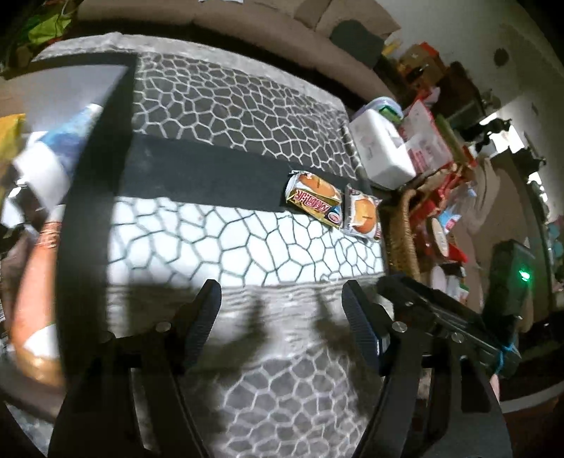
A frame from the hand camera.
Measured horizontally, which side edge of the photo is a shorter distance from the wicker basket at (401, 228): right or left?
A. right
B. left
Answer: A. right
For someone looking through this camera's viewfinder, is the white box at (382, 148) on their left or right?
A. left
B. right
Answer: B. right
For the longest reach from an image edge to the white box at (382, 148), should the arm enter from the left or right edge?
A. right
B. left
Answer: B. left
